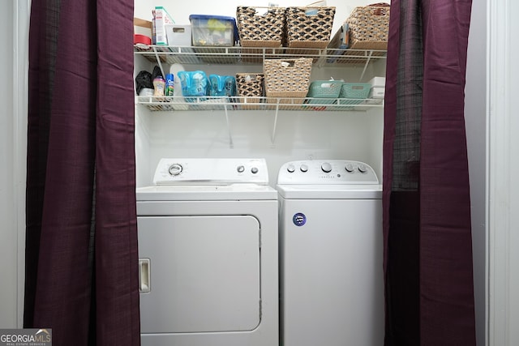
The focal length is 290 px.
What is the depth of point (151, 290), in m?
1.409
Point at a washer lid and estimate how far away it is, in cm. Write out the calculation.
Position in the image: (330, 191)
Endpoints: (277, 190), (381, 191)
Apparent size = √((381 - 277)² + (191 - 190)²) = 104 px
Physical size ≈ 51.6 cm
Depth = focal length × physical size / apparent size = 290 × 51.6 / 104 = 143.9 cm
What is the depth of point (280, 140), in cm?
217.9
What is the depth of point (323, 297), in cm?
143.4
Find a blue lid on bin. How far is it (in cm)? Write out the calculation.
Position in the image: (217, 19)
Endpoints: (190, 14), (237, 27)
Apparent size = √((237 - 190)² + (27 - 14)²) = 49 px
Physical size ≈ 29.4 cm
Depth = focal length × physical size / apparent size = 290 × 29.4 / 49 = 174.0 cm
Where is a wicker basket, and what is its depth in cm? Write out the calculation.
Position in the image: (287, 78)
Endpoints: (265, 84), (310, 70)
Apparent size = √((310 - 265)² + (84 - 70)²) = 47 px
Physical size ≈ 28.4 cm
Depth = focal length × physical size / apparent size = 290 × 28.4 / 47 = 175.2 cm
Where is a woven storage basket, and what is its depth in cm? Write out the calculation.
Position in the image: (309, 27)
Endpoints: (286, 32), (332, 20)
Apparent size = √((332 - 286)² + (32 - 20)²) = 48 px
Physical size ≈ 28.4 cm
Depth = focal length × physical size / apparent size = 290 × 28.4 / 48 = 171.6 cm
